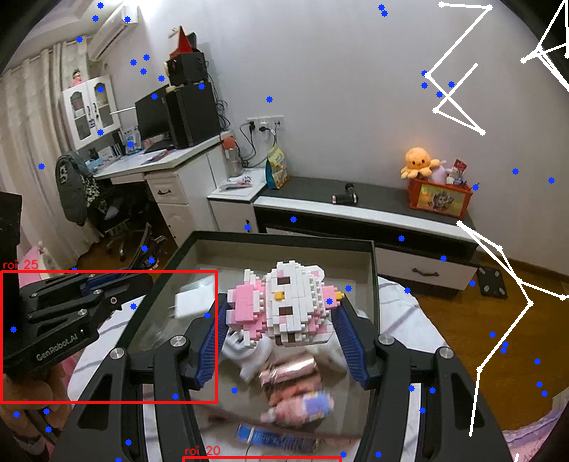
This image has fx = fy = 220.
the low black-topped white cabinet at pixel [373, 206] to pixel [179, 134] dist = 1.106 m
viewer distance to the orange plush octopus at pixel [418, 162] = 0.811 m
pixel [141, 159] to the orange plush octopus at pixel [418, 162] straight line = 1.664 m
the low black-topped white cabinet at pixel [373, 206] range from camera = 0.971 m
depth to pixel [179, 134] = 1.035 m
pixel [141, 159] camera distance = 1.219 m
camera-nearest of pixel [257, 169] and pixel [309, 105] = pixel [309, 105]
